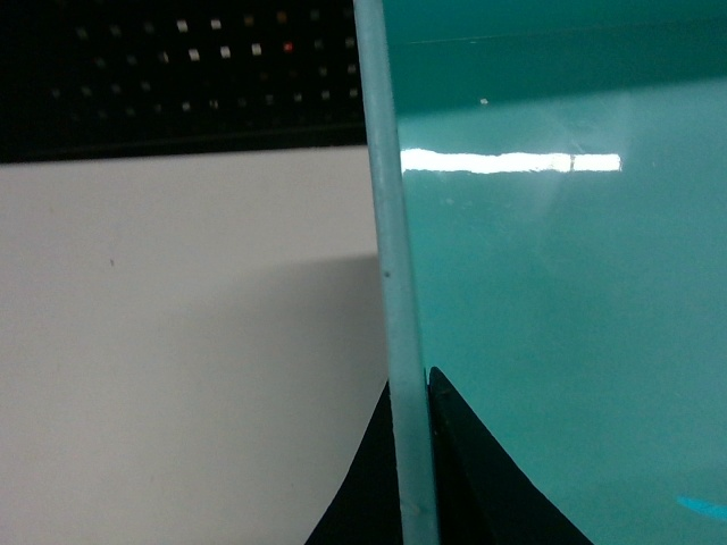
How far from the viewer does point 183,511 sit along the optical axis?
232 millimetres

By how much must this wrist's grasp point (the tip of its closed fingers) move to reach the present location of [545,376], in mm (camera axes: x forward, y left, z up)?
(56, -49, -9)

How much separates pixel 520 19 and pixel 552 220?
2.96 inches

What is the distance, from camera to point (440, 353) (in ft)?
0.512

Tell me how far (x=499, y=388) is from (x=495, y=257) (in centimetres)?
4.5

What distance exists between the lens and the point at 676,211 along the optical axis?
169 mm

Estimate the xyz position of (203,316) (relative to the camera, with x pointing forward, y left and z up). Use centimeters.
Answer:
(27.3, 10.1, -2.0)

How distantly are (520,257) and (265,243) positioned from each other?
0.596 feet

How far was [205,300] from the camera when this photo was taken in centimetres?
27.8

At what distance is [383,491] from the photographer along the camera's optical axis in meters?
0.066

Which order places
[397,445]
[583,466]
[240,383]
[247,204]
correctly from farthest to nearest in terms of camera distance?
[247,204]
[240,383]
[583,466]
[397,445]

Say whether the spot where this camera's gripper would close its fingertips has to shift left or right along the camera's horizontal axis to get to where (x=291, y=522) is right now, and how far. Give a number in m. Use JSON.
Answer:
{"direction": "left", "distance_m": 0.051}

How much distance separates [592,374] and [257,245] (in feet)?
0.690

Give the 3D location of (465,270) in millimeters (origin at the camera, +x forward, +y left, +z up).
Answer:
(160, -31, 4)

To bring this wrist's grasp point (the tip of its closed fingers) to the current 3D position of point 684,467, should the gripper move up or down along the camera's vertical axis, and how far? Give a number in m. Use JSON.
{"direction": "down", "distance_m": 0.039}

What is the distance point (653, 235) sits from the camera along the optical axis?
0.546 ft

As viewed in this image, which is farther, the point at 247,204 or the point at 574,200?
the point at 247,204

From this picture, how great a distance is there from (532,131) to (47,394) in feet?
0.921

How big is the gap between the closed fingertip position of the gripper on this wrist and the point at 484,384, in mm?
62

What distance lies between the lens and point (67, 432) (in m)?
0.247

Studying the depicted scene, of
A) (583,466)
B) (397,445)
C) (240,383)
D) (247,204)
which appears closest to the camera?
(397,445)

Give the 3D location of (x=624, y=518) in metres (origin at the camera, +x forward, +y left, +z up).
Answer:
(0.150, -0.082, -0.077)

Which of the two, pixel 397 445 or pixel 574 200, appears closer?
pixel 397 445

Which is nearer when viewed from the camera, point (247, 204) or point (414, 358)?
point (414, 358)

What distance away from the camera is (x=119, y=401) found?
254 millimetres

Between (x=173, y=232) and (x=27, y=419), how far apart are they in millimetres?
132

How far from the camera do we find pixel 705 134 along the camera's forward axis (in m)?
0.176
